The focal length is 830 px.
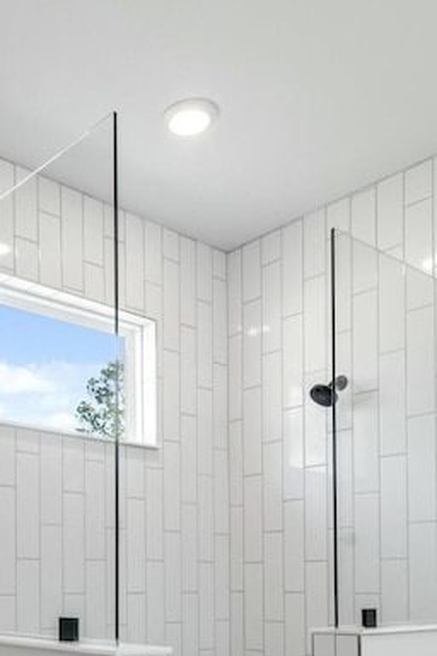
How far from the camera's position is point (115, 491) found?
4.90 ft

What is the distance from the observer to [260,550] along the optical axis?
11.1ft

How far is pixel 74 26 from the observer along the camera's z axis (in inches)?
95.3

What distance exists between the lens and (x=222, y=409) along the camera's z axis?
3626 mm

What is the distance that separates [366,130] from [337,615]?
1.70 m

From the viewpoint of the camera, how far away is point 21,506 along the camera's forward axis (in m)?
1.64

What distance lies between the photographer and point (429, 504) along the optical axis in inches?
95.8

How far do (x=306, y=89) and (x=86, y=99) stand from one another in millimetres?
673

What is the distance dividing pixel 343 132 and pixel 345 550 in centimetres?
153

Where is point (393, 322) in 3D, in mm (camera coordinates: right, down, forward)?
(496, 2, 2552)

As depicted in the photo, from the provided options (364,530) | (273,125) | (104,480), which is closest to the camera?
(104,480)

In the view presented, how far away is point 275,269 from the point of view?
3640 millimetres

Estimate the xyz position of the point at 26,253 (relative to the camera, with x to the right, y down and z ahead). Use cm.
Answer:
(-41, -15, 178)

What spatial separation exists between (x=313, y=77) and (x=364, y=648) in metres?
1.68

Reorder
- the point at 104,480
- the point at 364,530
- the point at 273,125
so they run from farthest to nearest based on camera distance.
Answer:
1. the point at 273,125
2. the point at 364,530
3. the point at 104,480

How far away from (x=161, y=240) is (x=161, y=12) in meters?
1.23

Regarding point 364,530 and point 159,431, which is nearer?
point 364,530

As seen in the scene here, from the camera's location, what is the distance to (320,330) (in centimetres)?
339

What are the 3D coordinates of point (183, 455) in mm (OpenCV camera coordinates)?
(-142, 523, 3366)

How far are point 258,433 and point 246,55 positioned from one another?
59.2 inches

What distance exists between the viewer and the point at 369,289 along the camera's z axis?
2467 mm

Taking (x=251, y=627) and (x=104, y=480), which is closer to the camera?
(x=104, y=480)
